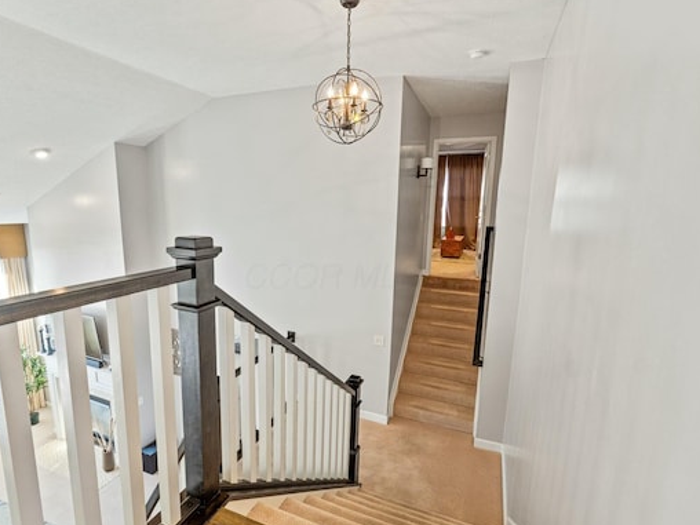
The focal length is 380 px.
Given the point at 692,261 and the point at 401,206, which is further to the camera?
the point at 401,206

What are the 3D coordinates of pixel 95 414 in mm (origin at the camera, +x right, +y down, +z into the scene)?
(-4078, 2429, 5820)

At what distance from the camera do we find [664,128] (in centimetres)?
96

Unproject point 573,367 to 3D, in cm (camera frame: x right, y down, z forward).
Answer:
(88, 42, 154)

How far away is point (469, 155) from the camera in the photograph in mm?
8567

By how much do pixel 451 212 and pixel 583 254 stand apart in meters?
7.51

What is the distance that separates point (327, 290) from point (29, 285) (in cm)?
563

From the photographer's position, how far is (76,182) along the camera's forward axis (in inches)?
185

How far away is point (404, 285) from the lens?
438 cm

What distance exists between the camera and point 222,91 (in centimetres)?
406

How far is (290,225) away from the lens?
4.12m

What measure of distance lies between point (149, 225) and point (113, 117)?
1.38m

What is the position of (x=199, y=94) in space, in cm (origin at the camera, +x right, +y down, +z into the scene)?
(-165, -183, 414)

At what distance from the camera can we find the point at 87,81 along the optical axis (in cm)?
331

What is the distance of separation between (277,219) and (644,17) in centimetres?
344

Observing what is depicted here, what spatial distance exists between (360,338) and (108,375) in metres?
4.01

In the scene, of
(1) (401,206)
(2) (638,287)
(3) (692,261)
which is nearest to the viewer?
(3) (692,261)

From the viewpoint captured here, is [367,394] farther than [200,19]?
Yes

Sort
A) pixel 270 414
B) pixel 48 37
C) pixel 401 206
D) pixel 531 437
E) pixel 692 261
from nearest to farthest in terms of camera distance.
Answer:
1. pixel 692 261
2. pixel 270 414
3. pixel 531 437
4. pixel 48 37
5. pixel 401 206

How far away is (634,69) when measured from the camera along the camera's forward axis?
118cm

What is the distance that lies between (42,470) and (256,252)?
462cm

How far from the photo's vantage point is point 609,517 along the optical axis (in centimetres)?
108

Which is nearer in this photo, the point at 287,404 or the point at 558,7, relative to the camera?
the point at 287,404
